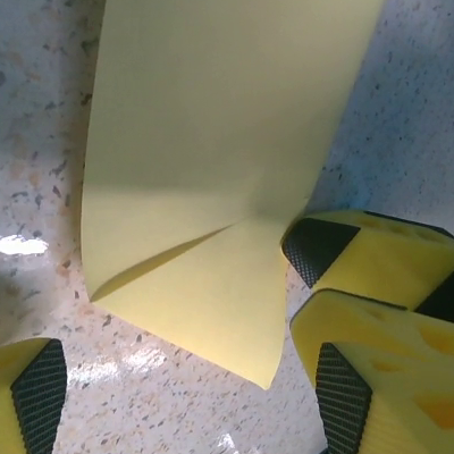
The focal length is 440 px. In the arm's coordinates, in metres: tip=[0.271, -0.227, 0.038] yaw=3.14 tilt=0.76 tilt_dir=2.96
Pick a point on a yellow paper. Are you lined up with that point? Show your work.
Yellow paper: pixel (238, 27)
Going straight down, the gripper lands at: (114, 289)
Offset right in the image ~ 0.040 m
Offset up in the image ~ 0.057 m
Image right, in the arm's axes = (cos(yaw), sin(yaw)) = (cos(3.14), sin(3.14)) = (-1.000, 0.002)
Image up, in the arm's axes = (-sin(yaw), cos(yaw)) = (-0.002, -1.000)
Move = offset right * image right + offset up * image up = 0.040 * (-1.000, 0.002) + 0.057 * (-0.002, -1.000) = (-0.040, -0.057) m
New position = tip + move = (0.271, -0.227) + (-0.040, -0.057) = (0.231, -0.284) m
Length of the move = sqrt((-0.040)**2 + (-0.057)**2) = 0.070 m
Lined up (within 0.02 m)? 0.070 >= 0.02, so no
